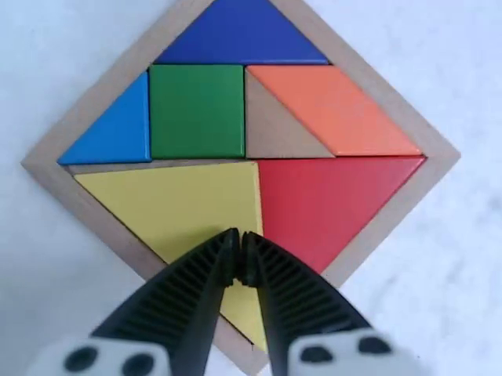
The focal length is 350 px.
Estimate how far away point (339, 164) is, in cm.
13.8
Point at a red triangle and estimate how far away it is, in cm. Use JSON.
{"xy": [329, 204], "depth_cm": 13.8}
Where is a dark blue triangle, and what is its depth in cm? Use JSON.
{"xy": [238, 35], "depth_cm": 13.6}
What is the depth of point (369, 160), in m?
0.138
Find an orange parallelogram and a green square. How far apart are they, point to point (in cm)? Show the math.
Orange parallelogram: pixel (333, 110), depth ≈ 13.8 cm
Green square: pixel (197, 110), depth ≈ 13.5 cm
Gap across the image ≈ 5.3 cm
Depth gap = 13.8 - 13.5 = 0.3 cm
Distance = √(gap across the image² + depth gap²) = √(5.3² + 0.3²) = 5.3 cm
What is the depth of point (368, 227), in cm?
13.9
